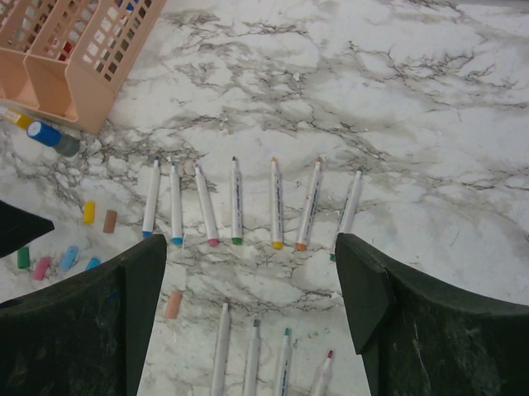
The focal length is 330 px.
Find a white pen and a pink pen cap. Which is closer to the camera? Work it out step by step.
White pen: at (311, 198), depth ≈ 37.1 cm
Pink pen cap: at (45, 261), depth ≈ 44.9 cm
Compare the depths: 37.1 < 44.9
Answer: white pen
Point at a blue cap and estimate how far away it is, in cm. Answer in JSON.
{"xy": [41, 132], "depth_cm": 43.8}
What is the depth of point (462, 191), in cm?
34.3
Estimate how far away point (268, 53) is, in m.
0.456
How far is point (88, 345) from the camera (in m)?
0.081
